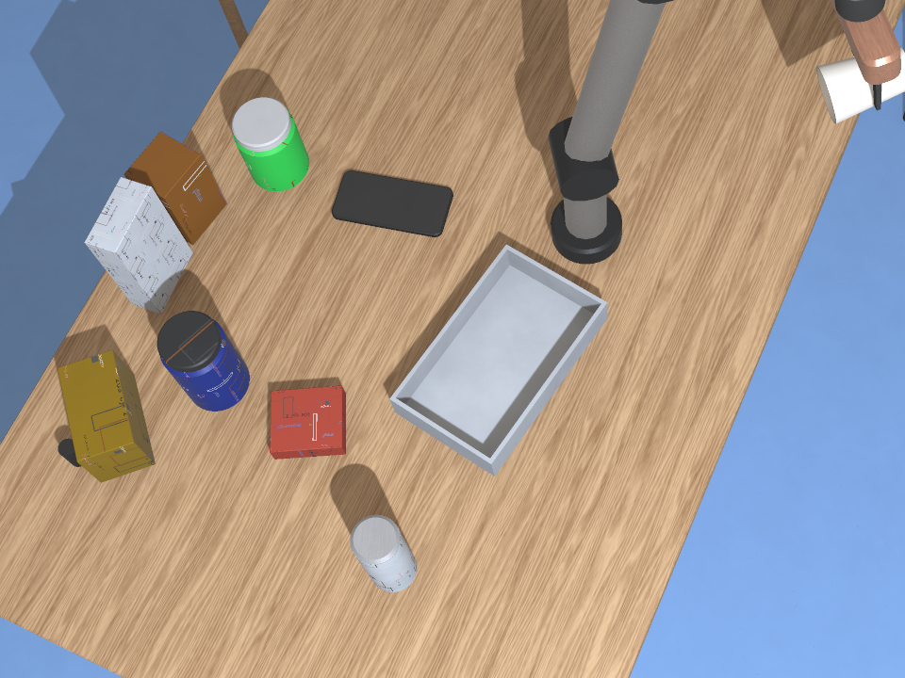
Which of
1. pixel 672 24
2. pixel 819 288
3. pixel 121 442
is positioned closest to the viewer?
pixel 121 442

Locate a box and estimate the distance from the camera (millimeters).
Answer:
[179,185], 1622 millimeters

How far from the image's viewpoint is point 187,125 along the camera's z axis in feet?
9.352

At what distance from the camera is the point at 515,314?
1.627 meters

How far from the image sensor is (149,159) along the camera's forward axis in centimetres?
163.3

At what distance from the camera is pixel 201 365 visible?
1.506 m

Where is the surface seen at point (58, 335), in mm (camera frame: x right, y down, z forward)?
(-782, -7, 2683)

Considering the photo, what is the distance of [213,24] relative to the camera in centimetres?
295.0

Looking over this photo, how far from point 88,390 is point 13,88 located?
62.77 inches

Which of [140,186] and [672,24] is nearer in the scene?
[140,186]

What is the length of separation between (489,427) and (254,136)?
457 millimetres

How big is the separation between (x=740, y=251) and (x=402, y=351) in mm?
425

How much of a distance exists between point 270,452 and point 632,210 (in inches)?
20.93

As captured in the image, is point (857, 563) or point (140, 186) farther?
point (857, 563)

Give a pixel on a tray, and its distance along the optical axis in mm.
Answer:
(500, 359), 1605 mm

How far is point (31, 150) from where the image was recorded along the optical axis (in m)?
2.870

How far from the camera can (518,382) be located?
5.218 feet

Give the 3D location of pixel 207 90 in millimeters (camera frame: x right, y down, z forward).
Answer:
(-522, -530, 2880)

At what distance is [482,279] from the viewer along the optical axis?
160.4cm
